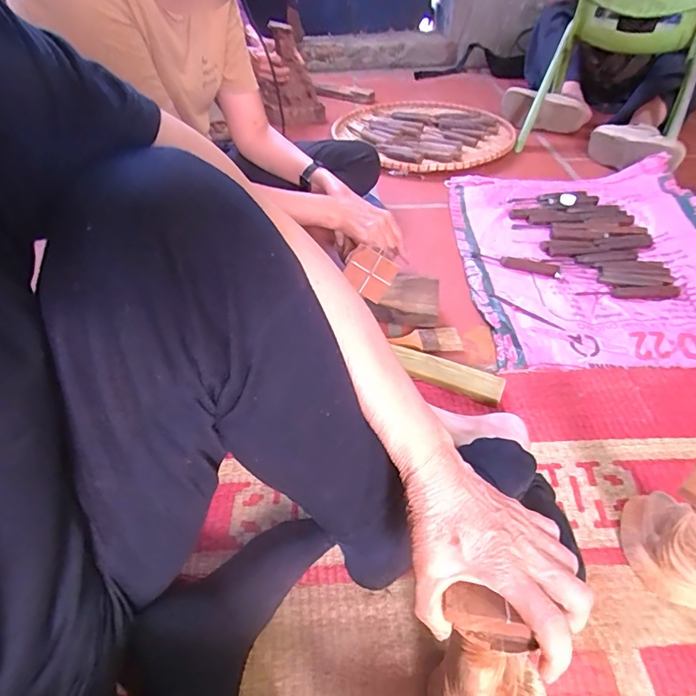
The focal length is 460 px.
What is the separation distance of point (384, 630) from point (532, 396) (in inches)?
14.25

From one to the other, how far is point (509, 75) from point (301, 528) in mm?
1716

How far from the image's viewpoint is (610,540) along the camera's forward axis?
1.681 feet

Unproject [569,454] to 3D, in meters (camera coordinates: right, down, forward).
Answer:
(0.277, 0.133, 0.581)

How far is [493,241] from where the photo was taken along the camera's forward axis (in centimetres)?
94.3

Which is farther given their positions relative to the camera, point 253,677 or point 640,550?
point 640,550

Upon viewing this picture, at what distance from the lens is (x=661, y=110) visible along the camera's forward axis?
1.082 metres

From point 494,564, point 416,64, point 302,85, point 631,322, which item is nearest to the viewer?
point 494,564

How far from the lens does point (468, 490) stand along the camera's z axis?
0.328 meters

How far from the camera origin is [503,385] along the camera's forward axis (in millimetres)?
644

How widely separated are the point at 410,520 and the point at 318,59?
177.8cm

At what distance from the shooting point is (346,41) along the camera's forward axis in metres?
1.724

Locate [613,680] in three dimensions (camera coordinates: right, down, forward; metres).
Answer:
(0.241, 0.303, 0.423)

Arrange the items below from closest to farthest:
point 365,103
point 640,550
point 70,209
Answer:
point 70,209 → point 640,550 → point 365,103

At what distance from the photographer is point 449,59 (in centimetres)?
164.1

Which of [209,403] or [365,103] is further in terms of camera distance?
[365,103]

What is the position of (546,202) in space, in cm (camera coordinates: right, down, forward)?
(43.4, -31.9, 101.4)

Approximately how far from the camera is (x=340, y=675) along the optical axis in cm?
42.8

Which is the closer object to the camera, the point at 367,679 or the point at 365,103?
the point at 367,679

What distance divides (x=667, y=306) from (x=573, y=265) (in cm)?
16.6

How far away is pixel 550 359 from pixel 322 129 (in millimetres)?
1053

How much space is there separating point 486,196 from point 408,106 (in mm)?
558

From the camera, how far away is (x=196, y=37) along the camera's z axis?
2.330ft
